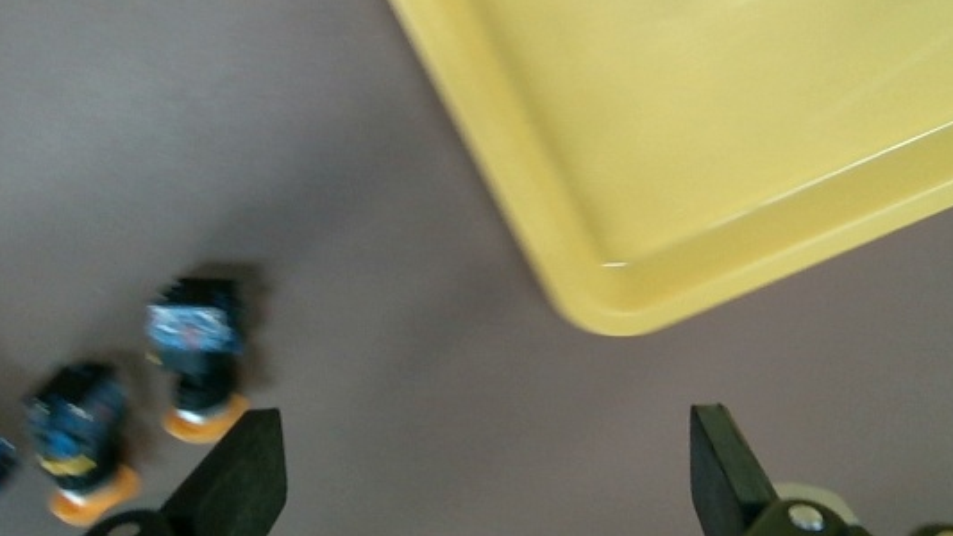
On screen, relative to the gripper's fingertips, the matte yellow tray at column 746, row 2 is higher.
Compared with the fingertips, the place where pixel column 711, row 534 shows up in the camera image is lower.
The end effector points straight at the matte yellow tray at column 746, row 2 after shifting 10.9 centimeters right and 11.6 centimeters up.
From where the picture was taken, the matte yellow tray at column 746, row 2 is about 31.5 centimeters away.
